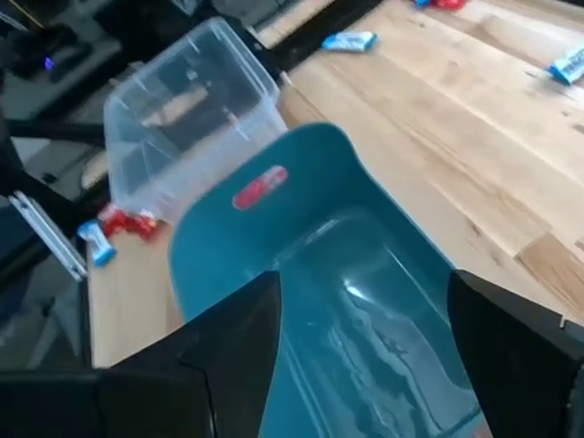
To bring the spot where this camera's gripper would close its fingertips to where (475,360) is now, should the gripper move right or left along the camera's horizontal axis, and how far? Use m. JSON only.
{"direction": "right", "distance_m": 0.020}

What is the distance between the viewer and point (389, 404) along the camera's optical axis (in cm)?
31.0

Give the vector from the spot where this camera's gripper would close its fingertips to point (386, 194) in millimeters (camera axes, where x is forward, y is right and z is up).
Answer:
(217, 57, 39)

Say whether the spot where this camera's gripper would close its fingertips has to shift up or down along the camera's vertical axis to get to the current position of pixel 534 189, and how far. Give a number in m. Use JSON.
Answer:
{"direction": "up", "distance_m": 0.046}

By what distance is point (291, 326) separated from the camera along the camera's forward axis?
0.392 meters

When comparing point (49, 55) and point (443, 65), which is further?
point (49, 55)

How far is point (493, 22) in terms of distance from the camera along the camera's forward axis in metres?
0.487

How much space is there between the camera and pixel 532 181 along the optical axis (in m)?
0.349

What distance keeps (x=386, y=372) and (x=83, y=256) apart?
0.523 metres

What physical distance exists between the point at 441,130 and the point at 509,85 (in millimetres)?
91

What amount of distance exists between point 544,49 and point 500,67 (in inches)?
1.96

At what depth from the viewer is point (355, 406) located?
12.67 inches

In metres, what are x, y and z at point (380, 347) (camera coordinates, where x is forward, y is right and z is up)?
(0.339, 0.077, -0.112)

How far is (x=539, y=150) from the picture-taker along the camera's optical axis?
362mm

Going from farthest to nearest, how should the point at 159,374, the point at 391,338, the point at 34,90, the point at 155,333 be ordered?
the point at 34,90, the point at 155,333, the point at 391,338, the point at 159,374

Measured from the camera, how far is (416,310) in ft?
1.114

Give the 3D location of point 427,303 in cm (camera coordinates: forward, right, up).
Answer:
(33.8, 12.0, -7.4)

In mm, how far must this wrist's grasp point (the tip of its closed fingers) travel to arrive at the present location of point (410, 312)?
257

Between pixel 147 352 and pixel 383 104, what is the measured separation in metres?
0.493

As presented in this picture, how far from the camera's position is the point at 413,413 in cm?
29.7

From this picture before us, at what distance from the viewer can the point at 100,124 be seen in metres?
0.621

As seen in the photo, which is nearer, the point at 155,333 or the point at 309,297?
the point at 309,297

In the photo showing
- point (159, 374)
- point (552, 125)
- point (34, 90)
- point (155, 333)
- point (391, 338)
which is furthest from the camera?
point (34, 90)

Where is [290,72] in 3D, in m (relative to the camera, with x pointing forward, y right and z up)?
(0.653, -0.002, 0.241)

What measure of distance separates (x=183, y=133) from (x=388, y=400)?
1.590ft

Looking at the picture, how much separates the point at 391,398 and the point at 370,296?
0.093 metres

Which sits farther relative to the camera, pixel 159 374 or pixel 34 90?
pixel 34 90
